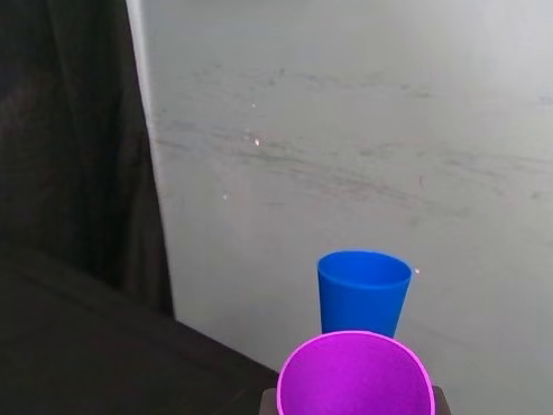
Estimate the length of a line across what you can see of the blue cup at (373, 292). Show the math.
Physical size ≈ 5.7 cm
Edges: (318, 289), (407, 295)
Size in the image = √((407 - 318)² + (295 - 289)²) = 89 px
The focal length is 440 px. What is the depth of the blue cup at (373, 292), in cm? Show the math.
Depth = focal length · physical size / size in the image = 440 · 5.7 / 89 = 28.2 cm
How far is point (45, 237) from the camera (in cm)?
82.9
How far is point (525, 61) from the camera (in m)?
0.481
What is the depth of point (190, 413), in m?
0.406
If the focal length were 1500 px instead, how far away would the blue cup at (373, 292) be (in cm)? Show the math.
Depth = focal length · physical size / size in the image = 1500 · 5.7 / 89 = 96.1 cm
